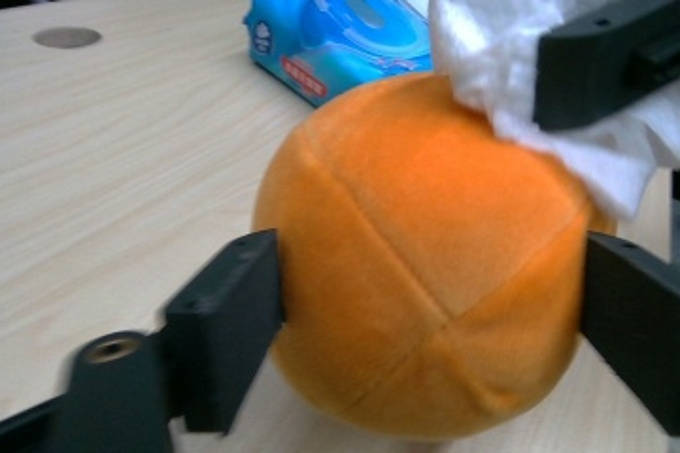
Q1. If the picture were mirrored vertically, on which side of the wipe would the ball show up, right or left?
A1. Left

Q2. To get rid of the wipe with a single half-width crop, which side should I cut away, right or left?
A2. Right

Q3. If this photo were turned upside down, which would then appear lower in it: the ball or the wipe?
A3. The wipe

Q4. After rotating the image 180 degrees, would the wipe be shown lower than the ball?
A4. Yes

